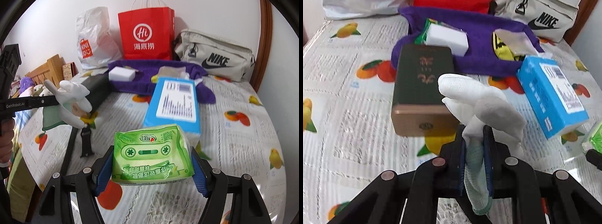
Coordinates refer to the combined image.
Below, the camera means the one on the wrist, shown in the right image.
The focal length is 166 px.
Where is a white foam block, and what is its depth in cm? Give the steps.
Location: (447, 39)
Endpoints: (426, 34), (468, 46)
Span in the image = sqrt((468 - 426)^2 + (46 - 34)^2) = 44 px
Real span ≈ 8.4 cm
Distance from the camera = focal length * real span / span in the image = 166 * 8.4 / 44 = 31.7 cm
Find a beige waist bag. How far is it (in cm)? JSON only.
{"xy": [535, 17], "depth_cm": 47.6}
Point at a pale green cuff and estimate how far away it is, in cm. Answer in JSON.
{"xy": [476, 181], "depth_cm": 11.4}
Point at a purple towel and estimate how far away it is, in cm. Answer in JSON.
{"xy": [476, 57], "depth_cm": 29.3}
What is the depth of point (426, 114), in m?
0.170
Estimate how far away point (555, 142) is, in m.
0.262
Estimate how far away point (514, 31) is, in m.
0.456
